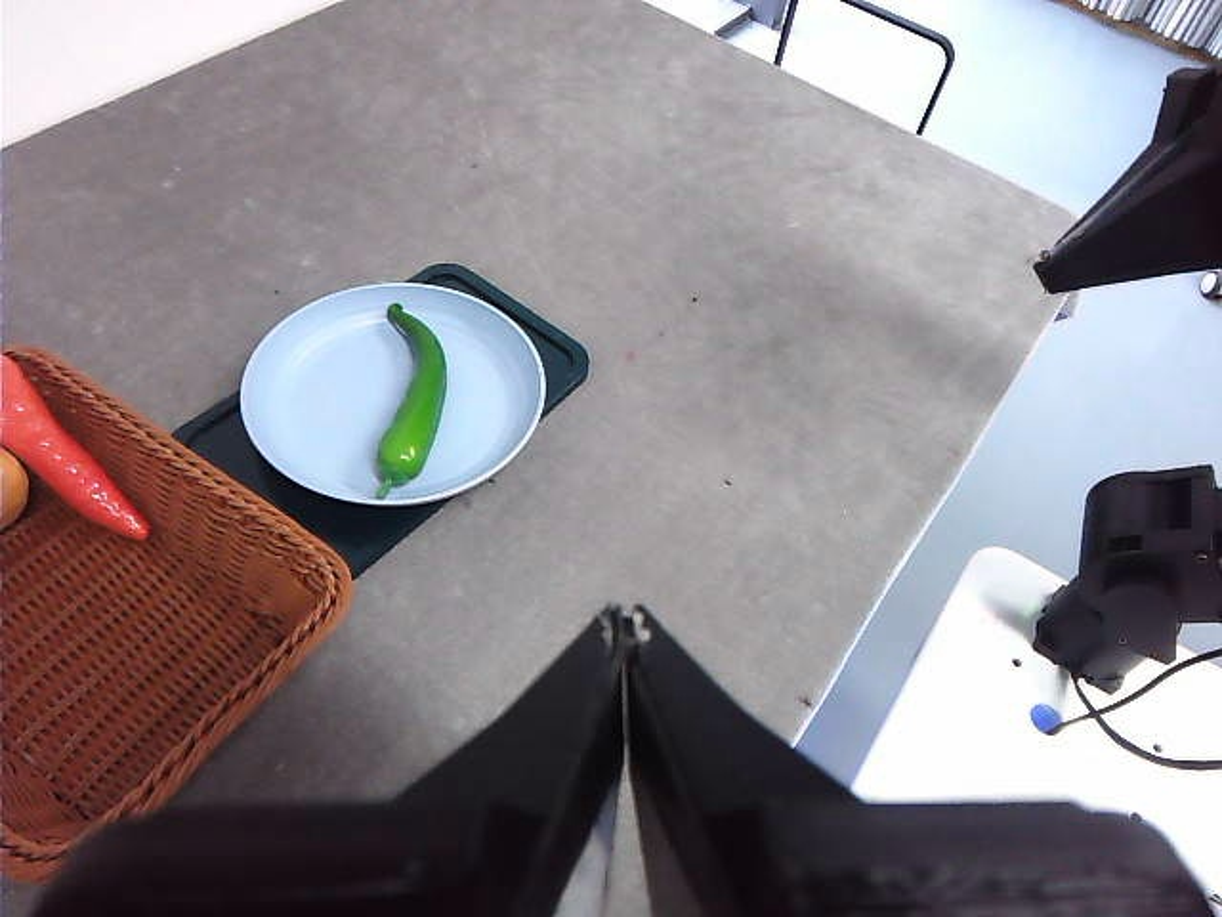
Q: In the camera's frame, what displacement brings the pepper at pixel (31, 430) to where the plate at pixel (329, 373) is? Give left/right, up/down and forward/back.
A: right: 5.1 inches, up: 1.8 inches, forward: 4.9 inches
Q: To reach the brown wicker basket at pixel (138, 648), which way would the plate at pixel (329, 373) need to slide across the image, right or left?
A: left
Q: Is the plate at pixel (329, 373) less than 20 inches wide from edge to edge?
A: yes
Q: The plate at pixel (329, 373) remains still. In the picture, must the brown wicker basket at pixel (138, 648) travel down or up to get to it?
A: up
